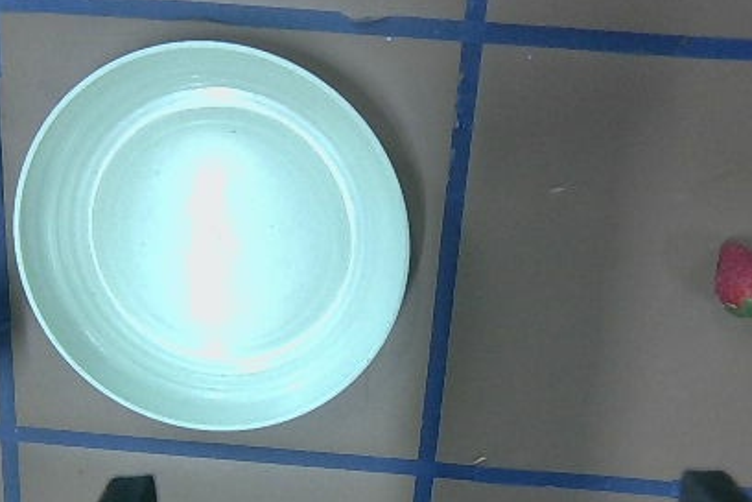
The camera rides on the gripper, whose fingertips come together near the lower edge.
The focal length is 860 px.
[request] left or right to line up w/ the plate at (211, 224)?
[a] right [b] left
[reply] b
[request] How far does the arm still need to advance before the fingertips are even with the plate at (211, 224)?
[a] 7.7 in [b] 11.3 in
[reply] b
